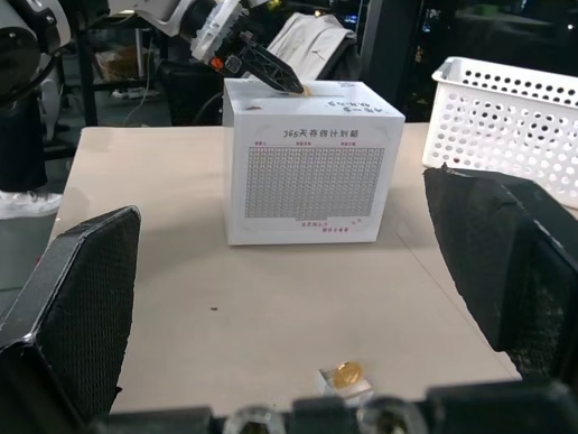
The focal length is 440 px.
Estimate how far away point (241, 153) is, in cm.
41.7
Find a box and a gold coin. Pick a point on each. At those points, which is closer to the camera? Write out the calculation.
Box: pixel (310, 159), depth ≈ 41.8 cm
Gold coin: pixel (347, 375), depth ≈ 32.2 cm
Comparison: 32.2 < 41.8
Answer: gold coin
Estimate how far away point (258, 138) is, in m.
0.410
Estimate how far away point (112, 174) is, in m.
0.561
